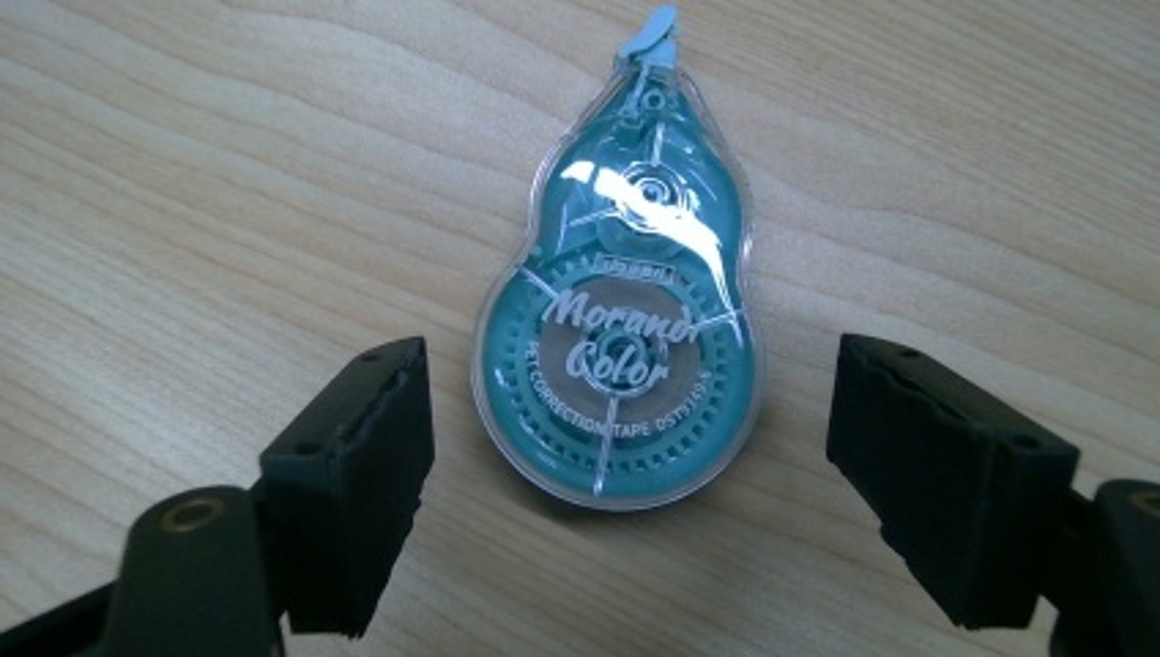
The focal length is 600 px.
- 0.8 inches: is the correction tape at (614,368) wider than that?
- yes
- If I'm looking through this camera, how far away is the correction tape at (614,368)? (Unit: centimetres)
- around 10.1 centimetres
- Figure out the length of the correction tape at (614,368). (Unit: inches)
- around 3.3 inches
